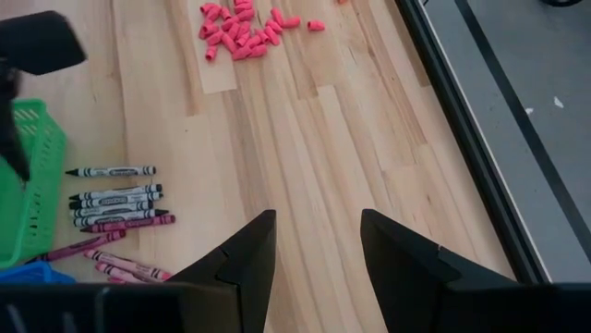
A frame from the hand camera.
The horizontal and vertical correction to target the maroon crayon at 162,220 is 14.5 cm to the left and 10.4 cm down.
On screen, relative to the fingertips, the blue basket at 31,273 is lower.
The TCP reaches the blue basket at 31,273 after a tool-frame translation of 22.4 cm to the left, 11.0 cm down and 10.1 cm forward.
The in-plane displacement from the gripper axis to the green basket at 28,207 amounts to 23.7 cm to the left and 6.5 cm down.
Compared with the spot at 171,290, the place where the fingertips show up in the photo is higher.
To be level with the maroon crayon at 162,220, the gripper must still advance 17.5 cm.
